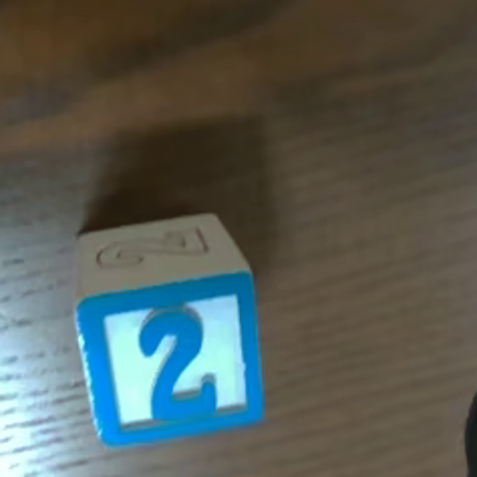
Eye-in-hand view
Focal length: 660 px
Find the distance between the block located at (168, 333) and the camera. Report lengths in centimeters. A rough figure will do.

11 cm

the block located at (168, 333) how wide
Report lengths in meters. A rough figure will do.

0.03 m

